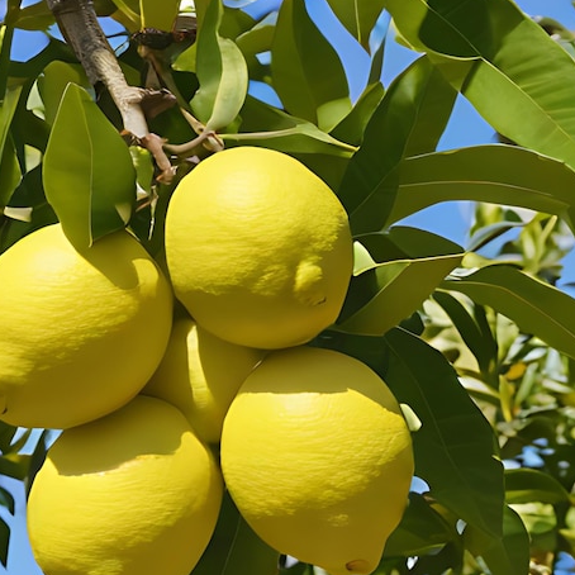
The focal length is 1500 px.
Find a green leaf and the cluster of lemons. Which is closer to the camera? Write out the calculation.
Green leaf: at (446, 433), depth ~ 60.3 cm
Cluster of lemons: at (190, 388), depth ~ 54.6 cm
Depths: 54.6 < 60.3
Answer: cluster of lemons
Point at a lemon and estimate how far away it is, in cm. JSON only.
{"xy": [123, 509], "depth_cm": 51.1}
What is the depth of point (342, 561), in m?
0.52
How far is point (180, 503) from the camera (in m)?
0.52
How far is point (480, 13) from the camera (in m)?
0.55
